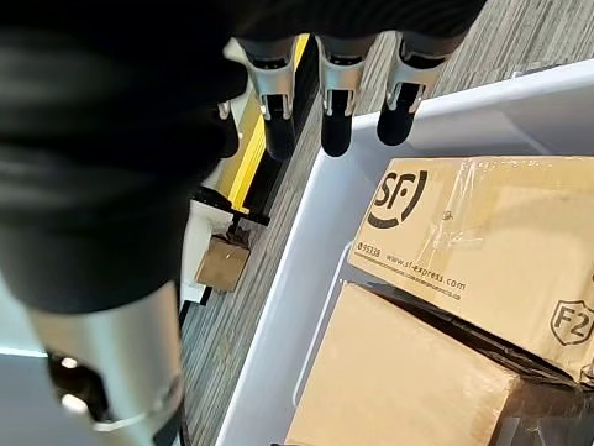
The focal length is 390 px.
(1) how far away is the spot at pixel (175, 426) from the camera in this shot
Roughly is fine.
Solution: 9 cm
(2) Compare the depth of the spot at pixel (352, 47) and the spot at pixel (154, 239). Which is farther?
Solution: The spot at pixel (352, 47)
(3) What is the distance between the camera and the spot at pixel (95, 324)? Roughly is fine.
Solution: 6 cm
(4) Which of the spot at pixel (129, 336) or the spot at pixel (560, 35) is the shorter distance from the camera?
Solution: The spot at pixel (129, 336)
(5) Depth to the spot at pixel (157, 436), please. Roughly is fine.
Solution: 8 cm
(6) Please give distance of the spot at pixel (175, 426) from the spot at pixel (154, 239). Roughly is fine.
Solution: 5 cm
